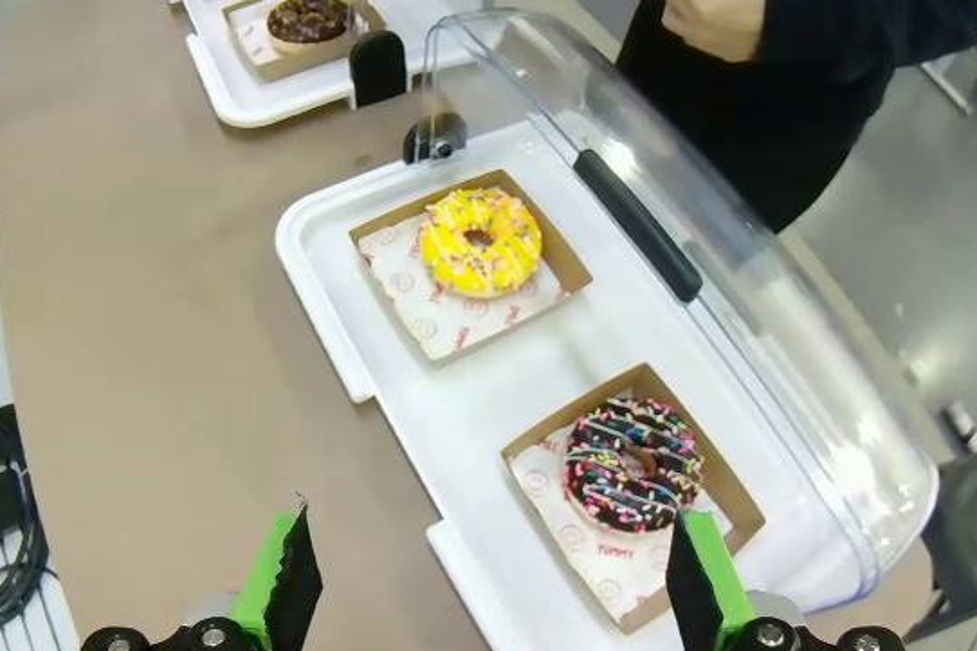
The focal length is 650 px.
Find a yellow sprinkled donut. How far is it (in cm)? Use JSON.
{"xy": [480, 237], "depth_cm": 50.3}
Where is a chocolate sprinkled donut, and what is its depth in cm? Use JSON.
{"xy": [631, 449], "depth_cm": 41.4}
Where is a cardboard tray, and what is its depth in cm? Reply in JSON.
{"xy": [595, 540], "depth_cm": 42.1}
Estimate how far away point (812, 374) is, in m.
0.300
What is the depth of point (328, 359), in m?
0.471
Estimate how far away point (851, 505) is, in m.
0.261
